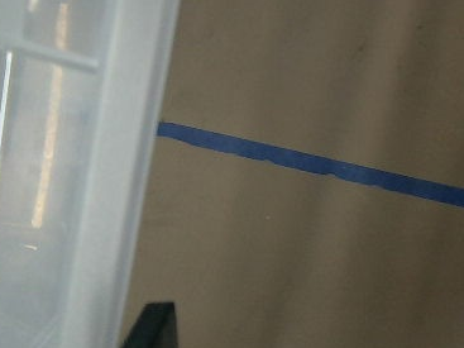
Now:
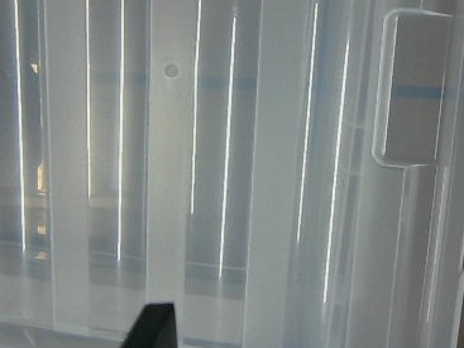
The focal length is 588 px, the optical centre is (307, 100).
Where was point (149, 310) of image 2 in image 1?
on the gripper
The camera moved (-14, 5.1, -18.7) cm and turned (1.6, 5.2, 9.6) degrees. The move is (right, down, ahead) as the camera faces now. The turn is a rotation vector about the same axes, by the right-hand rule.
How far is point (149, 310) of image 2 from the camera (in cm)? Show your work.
In image 1: it moves with the camera, so can't triangulate
Depth by eye ≈ 14.0 cm
